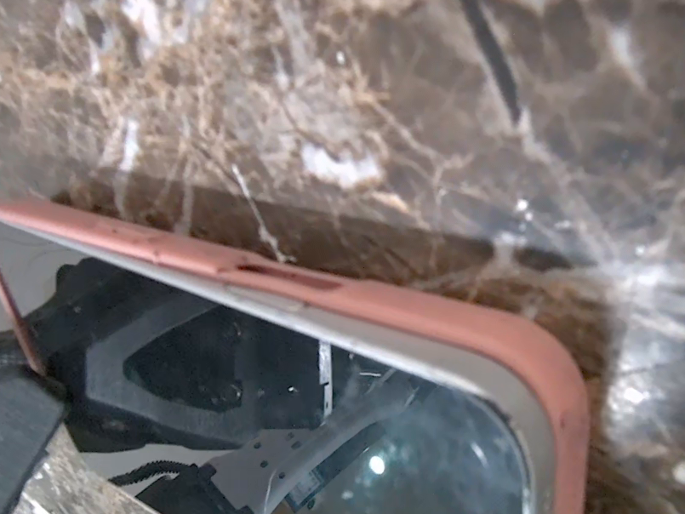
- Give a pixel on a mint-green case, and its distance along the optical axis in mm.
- can't see any mint-green case
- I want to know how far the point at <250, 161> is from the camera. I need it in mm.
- approximately 110 mm
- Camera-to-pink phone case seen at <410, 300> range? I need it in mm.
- approximately 88 mm
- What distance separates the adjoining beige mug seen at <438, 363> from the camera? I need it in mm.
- no adjoining beige mug visible
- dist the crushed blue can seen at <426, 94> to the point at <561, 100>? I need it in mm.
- no crushed blue can in view
